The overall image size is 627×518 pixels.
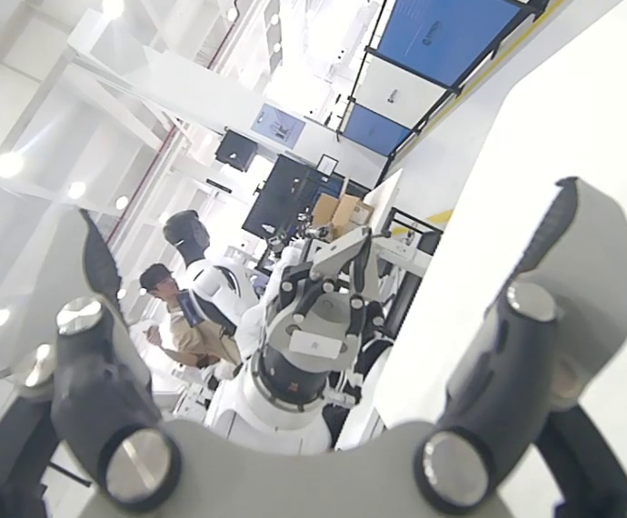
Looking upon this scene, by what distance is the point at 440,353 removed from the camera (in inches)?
21.26

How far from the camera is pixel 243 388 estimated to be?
381 millimetres

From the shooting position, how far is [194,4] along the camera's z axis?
6.28m

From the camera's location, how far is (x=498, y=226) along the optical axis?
514 millimetres

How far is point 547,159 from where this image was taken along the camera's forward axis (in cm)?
45.9

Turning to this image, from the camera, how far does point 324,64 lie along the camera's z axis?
21.215 ft

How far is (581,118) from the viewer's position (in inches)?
16.60

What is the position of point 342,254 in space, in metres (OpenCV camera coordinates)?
(0.024, -0.007, 0.299)

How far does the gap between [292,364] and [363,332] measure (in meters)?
0.07

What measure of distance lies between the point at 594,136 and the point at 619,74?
7.1 centimetres

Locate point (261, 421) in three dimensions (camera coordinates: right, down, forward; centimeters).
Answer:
(-4.1, 13.1, 37.7)

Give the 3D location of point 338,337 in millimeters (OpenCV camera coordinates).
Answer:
(22, 55, 332)

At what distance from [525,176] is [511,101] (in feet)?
0.79

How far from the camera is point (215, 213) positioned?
6.78 meters

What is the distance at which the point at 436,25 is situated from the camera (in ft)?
10.65

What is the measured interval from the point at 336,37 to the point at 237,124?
267.5 cm
